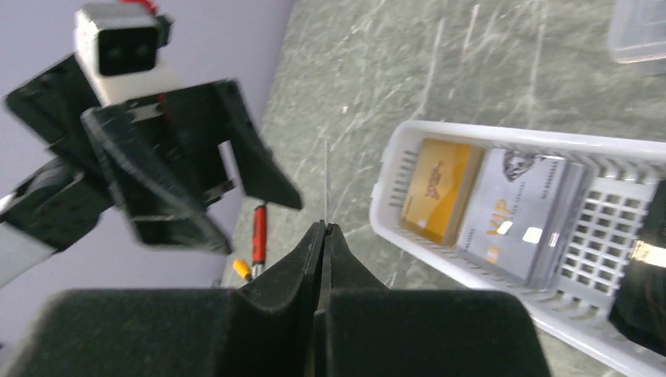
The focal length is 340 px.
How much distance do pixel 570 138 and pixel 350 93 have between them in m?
0.318

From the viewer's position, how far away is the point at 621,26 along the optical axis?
0.181 m

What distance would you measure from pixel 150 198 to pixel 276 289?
0.200 meters

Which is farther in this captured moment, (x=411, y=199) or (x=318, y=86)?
(x=318, y=86)

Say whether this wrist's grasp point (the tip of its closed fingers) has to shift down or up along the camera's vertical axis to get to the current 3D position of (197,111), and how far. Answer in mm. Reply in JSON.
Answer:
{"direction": "up", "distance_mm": 78}

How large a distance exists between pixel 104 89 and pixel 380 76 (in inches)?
11.49

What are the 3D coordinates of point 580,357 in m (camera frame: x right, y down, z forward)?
(0.146, 0.103, 0.204)

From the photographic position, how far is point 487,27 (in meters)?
0.302

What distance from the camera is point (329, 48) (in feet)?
1.785

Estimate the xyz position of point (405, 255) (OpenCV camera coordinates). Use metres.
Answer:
(0.065, 0.067, 0.334)

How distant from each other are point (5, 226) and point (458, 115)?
0.403 m

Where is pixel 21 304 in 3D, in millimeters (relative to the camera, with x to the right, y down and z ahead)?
(-590, 218, 627)

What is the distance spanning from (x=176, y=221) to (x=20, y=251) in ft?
0.615

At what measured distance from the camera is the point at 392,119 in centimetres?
38.7

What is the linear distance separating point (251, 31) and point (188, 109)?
541 millimetres

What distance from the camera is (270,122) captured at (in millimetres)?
705

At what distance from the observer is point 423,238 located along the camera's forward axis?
0.296 meters

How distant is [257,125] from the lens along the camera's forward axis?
77.2 centimetres

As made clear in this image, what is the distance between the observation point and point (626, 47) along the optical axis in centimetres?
17.7

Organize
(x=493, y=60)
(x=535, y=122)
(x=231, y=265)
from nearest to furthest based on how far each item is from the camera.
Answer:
(x=535, y=122) < (x=493, y=60) < (x=231, y=265)

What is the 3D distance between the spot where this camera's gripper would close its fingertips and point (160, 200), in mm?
142

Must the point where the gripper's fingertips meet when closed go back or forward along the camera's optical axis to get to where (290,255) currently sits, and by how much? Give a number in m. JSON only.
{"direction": "back", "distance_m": 0.046}

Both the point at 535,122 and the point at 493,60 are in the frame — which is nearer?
the point at 535,122

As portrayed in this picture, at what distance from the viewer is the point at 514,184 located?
0.773 ft

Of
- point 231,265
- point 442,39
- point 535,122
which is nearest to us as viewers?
point 535,122

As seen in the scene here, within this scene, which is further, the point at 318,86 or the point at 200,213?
the point at 318,86

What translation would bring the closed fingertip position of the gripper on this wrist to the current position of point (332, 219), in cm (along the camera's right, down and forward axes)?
(-0.3, 2.4, 30.2)
